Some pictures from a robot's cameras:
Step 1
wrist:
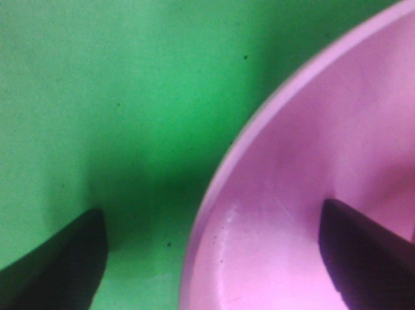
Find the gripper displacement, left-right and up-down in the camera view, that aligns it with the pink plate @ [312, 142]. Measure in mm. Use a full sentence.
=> In its own frame, the gripper should go toward the pink plate @ [312, 142] by 34 mm right and 34 mm up.
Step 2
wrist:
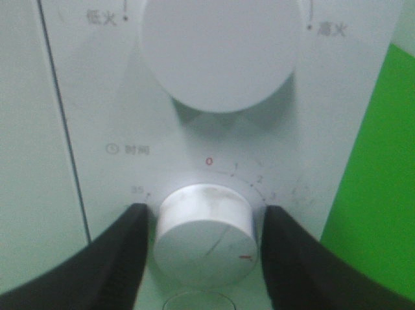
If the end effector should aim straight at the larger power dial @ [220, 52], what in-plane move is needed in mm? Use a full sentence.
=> You point straight at the larger power dial @ [220, 52] after moving 2 mm right and 65 mm up.
